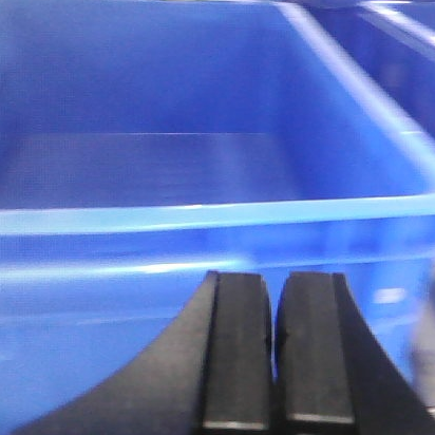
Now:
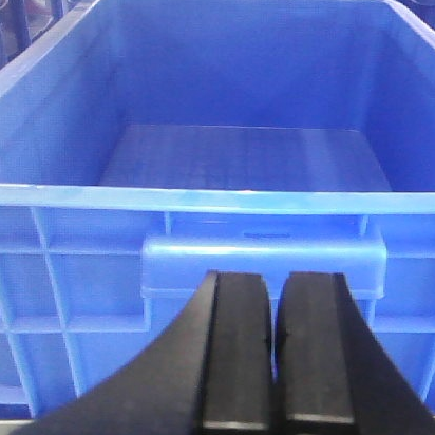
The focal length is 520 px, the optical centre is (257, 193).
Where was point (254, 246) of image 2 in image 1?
[107, 266]
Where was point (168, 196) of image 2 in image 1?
[4, 219]
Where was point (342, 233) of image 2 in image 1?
[202, 247]
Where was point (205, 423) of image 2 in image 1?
on the gripper
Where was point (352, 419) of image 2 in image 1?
on the gripper
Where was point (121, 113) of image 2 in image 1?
[16, 123]
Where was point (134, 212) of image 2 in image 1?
out of view
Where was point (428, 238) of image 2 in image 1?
[291, 246]
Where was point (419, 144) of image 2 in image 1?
[315, 147]
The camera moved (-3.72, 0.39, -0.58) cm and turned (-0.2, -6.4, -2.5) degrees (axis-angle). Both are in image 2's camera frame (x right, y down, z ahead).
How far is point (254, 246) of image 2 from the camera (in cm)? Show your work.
Match in image 1: (107, 266)
Lens distortion: small
Corrected for the turn = (107, 266) rotated by (0.2, 6.4, 2.5) degrees = (165, 257)
Shift in x = 165 - 254 = -89 px
Pixels from centre = 165 - 257 = -92 px
Depth = (focal length · move right - pixels from centre · move ahead) / shift = (520 · (-3.72) - (-92) · (-0.58)) / (-89) = (-1934.4 - 53.36) / (-89) = -1987.76 / (-89) = 22.3 cm
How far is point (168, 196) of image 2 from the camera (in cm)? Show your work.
Match in image 1: (4, 219)
Lens distortion: small
Corrected for the turn = (4, 219) rotated by (0.2, 6.4, 2.5) degrees = (72, 207)
Shift in x = 72 - 168 = -96 px
Pixels from centre = 72 - 257 = -185 px
Depth = (focal length · move right - pixels from centre · move ahead) / shift = (520 · (-3.72) - (-185) · (-0.58)) / (-96) = (-1934.4 - 107.3) / (-96) = -2041.7 / (-96) = 21.3 cm
